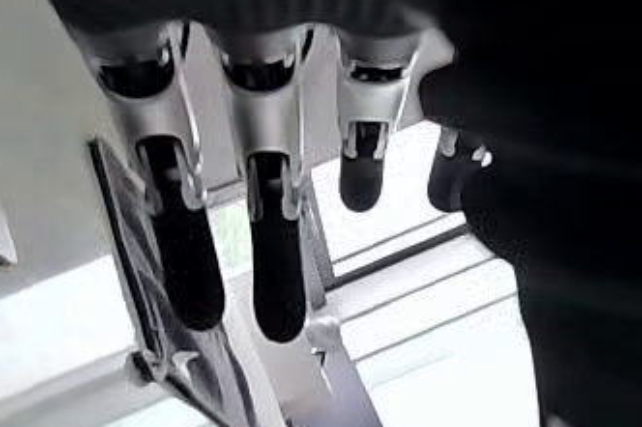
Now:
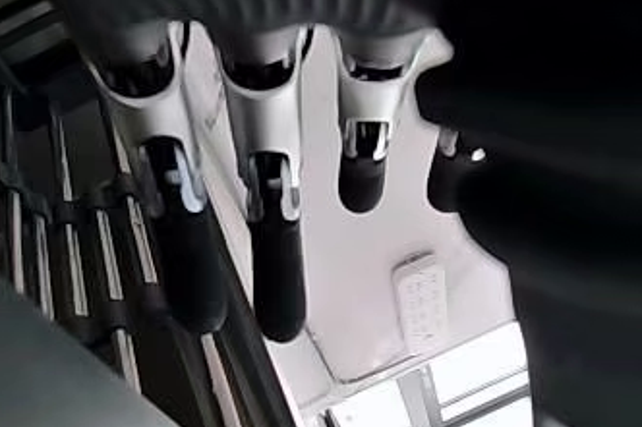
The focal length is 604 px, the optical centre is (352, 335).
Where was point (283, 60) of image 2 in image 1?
on the gripper
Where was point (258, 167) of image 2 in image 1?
on the gripper
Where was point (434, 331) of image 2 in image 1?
hidden
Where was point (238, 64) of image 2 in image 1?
on the gripper
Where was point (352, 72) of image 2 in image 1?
on the gripper
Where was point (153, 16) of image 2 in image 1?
on the gripper
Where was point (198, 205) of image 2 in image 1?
on the gripper
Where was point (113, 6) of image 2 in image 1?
on the gripper
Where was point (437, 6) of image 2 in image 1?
on the gripper
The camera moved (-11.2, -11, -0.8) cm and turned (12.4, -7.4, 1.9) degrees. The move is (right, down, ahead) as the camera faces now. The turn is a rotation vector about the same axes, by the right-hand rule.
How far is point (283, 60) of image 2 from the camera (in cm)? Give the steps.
Match in image 1: it moves with the camera, so can't triangulate
Estimated depth ≈ 12.3 cm
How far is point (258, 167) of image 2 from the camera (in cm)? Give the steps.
Match in image 1: it moves with the camera, so can't triangulate
Estimated depth ≈ 14.5 cm
